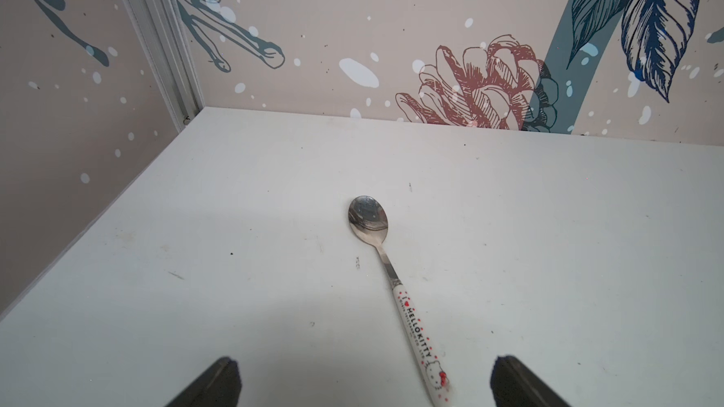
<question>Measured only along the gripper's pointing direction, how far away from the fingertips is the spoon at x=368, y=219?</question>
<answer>6.2 inches</answer>
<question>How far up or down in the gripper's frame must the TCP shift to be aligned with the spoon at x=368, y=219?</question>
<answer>1.2 inches down</answer>
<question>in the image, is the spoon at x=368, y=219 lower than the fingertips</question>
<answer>no</answer>
